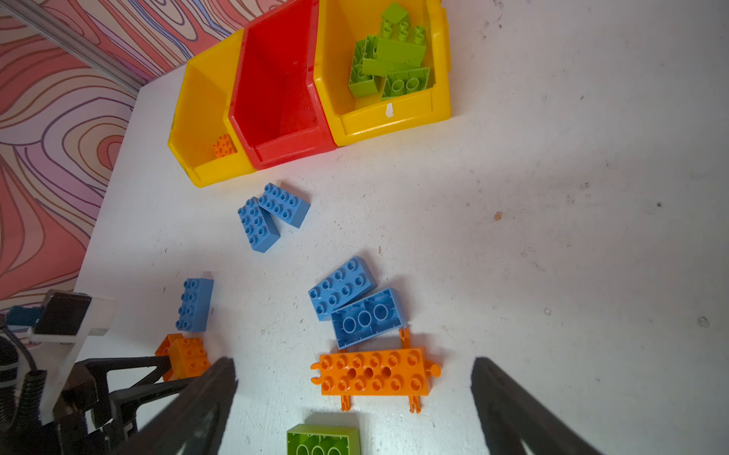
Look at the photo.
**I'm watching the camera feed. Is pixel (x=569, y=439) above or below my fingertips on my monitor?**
Below.

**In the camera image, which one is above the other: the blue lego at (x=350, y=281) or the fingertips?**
The blue lego at (x=350, y=281).

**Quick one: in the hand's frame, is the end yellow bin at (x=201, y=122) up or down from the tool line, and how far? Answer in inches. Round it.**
2in up.

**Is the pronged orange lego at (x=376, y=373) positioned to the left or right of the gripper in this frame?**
Right.

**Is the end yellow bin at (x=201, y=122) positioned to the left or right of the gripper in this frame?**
Left.

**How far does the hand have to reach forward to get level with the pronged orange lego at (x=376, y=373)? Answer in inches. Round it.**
About 3in.

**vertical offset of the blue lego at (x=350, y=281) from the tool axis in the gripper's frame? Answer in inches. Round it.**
3in down.

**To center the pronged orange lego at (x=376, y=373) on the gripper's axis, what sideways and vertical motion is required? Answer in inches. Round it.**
1in right, then 4in down.

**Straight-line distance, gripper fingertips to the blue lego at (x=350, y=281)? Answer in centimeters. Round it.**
About 15cm.

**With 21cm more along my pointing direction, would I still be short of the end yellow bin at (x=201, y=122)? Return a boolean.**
True

